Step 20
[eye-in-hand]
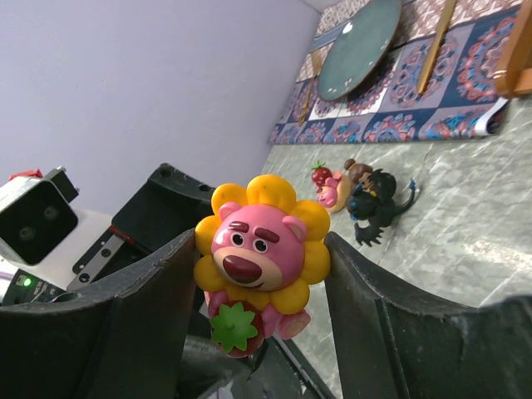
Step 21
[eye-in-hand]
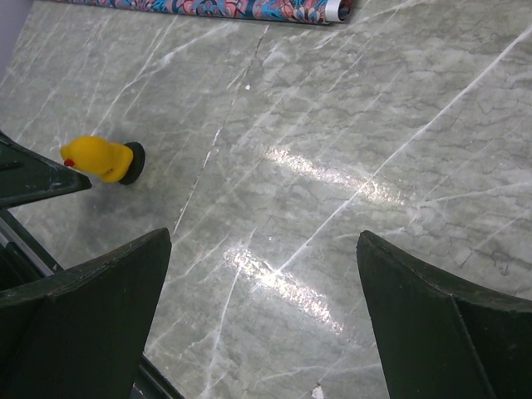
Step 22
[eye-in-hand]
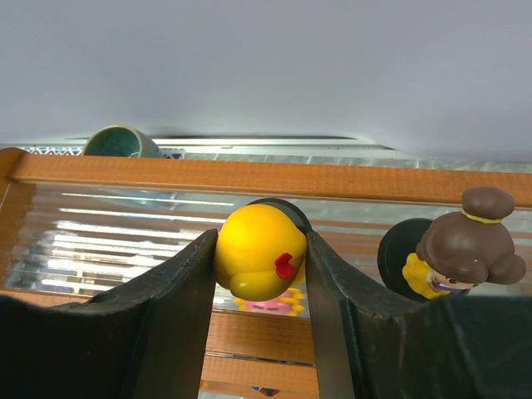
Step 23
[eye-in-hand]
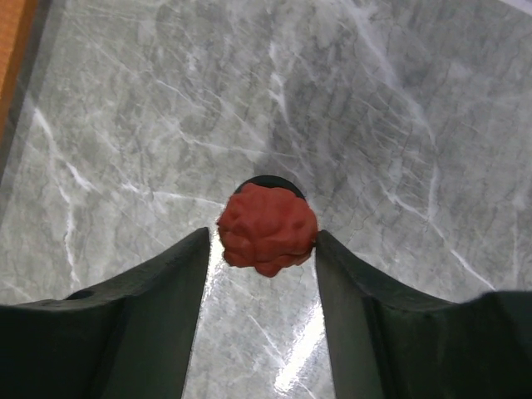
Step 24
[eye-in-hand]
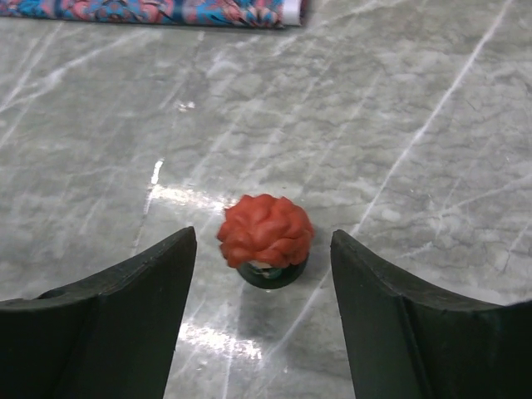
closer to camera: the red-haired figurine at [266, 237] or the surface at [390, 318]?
The surface at [390, 318] is nearer the lens.
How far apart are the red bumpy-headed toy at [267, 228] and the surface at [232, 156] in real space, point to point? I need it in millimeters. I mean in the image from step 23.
Roughly 68 millimetres.
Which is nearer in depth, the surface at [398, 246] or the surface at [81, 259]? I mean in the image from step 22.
Looks like the surface at [398, 246].
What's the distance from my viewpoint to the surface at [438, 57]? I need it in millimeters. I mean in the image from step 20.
Its depth is about 429 millimetres.
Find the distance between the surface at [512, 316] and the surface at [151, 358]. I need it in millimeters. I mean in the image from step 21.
Close to 299 millimetres.
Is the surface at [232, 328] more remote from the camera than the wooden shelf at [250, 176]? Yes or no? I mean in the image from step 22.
no
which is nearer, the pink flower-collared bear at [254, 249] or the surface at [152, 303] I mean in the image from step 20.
Closer: the surface at [152, 303]
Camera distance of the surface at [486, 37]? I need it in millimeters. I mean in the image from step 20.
The surface at [486, 37] sits about 373 millimetres away.
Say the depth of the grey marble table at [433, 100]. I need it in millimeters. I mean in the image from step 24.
Maybe 200 millimetres.
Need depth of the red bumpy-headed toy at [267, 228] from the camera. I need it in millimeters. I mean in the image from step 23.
I'd say 129 millimetres.
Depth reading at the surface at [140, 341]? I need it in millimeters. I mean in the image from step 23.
Somewhere near 78 millimetres.
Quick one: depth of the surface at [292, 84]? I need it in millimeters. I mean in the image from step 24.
It's about 218 millimetres away.
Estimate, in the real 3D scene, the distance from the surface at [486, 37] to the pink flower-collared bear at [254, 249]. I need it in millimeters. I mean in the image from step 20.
I get 414 millimetres.
